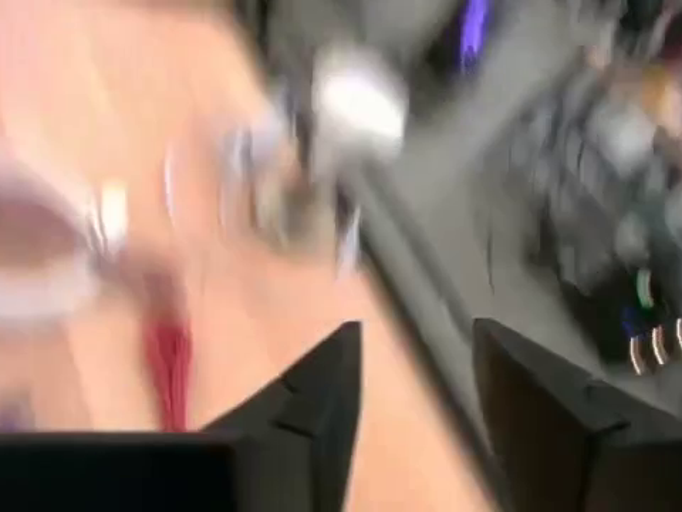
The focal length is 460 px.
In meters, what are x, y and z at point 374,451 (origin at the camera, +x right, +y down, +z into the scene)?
(0.030, 0.170, 0.396)

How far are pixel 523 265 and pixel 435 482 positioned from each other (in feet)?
6.614

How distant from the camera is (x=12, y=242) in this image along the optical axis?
1.113ft

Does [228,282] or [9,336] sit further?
[228,282]

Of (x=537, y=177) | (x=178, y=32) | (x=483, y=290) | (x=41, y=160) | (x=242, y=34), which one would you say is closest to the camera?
(x=41, y=160)

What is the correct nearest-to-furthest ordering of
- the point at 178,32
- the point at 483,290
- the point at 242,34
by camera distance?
the point at 178,32, the point at 242,34, the point at 483,290

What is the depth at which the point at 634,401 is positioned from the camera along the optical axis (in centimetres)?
6.2

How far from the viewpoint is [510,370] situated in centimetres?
8.0

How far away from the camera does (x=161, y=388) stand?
334 millimetres

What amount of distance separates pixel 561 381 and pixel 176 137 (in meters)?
0.454

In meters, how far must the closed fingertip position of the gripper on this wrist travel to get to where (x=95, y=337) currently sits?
0.299

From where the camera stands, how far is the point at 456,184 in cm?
229.0

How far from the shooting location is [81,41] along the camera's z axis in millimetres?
456

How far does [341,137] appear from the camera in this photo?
0.442m

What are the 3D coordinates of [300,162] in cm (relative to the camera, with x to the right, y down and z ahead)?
(-4.0, -9.4, 46.9)

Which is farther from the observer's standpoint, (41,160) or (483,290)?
(483,290)

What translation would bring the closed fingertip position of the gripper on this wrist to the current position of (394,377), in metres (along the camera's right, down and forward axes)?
(0.035, 0.100, 0.337)

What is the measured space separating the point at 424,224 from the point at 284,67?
148.3cm

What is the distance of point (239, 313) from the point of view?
0.399 m

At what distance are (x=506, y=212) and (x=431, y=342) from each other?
6.939ft

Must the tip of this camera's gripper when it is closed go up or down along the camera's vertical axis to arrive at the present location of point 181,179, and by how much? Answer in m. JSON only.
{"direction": "up", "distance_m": 0.090}

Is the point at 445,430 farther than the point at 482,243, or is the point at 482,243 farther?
the point at 482,243

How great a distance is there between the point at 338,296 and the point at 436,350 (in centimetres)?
12.3

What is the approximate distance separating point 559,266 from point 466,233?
1.847 feet

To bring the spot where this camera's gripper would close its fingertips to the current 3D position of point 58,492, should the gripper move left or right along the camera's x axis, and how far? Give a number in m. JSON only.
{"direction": "left", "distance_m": 0.040}

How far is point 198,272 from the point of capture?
39.8 cm

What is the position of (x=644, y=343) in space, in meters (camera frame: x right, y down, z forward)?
(1.393, 0.401, 1.998)
